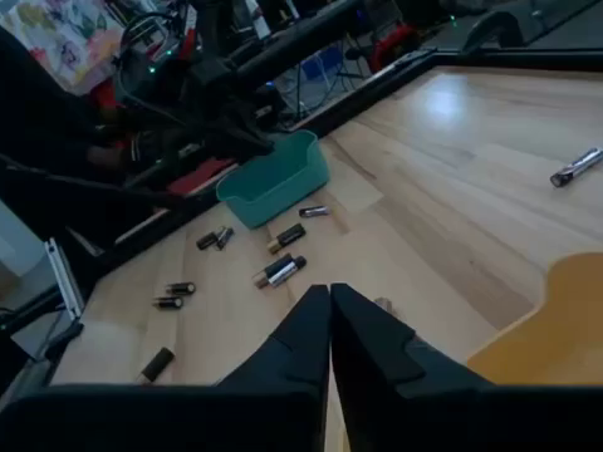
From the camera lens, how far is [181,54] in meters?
0.504

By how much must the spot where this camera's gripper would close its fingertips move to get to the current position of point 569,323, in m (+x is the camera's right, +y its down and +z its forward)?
(0.126, 0.029, 0.096)

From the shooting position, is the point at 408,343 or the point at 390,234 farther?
the point at 390,234

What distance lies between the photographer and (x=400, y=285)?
324mm

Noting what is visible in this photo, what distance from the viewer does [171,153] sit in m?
0.498

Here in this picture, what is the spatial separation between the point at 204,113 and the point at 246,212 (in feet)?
0.451

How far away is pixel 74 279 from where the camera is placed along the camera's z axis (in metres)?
0.686

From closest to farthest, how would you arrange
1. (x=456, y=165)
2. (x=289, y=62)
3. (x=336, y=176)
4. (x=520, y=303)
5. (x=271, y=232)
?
(x=520, y=303) < (x=456, y=165) < (x=289, y=62) < (x=271, y=232) < (x=336, y=176)

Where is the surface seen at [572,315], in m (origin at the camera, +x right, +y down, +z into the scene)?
(0.134, 0.045, 0.204)

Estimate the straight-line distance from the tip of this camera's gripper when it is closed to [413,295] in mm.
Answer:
214

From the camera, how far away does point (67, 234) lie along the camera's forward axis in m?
0.697

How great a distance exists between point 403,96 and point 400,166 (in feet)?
0.813

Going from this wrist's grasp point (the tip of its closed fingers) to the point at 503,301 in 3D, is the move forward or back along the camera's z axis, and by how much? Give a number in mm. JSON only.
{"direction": "forward", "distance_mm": 153}

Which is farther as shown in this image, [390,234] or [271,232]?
[271,232]

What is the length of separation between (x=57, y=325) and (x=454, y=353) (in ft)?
2.055

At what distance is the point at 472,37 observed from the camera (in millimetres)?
616

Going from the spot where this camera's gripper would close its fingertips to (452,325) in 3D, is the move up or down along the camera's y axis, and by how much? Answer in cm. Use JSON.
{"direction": "down", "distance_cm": 4.6}

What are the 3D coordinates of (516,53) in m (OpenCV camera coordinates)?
(0.278, -0.224, 0.534)

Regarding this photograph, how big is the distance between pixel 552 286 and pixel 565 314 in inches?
0.70

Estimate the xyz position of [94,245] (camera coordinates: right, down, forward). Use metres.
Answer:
(-0.395, 0.037, 0.766)

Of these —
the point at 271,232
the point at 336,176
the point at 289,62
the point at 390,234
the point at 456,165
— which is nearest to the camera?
the point at 390,234

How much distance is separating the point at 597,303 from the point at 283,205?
1.285 ft

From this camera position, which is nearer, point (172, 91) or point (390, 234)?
point (390, 234)

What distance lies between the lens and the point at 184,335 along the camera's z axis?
42.4 cm

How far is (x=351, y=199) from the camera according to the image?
1.585ft

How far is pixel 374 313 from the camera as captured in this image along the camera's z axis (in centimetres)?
8.6

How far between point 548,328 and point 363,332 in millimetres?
171
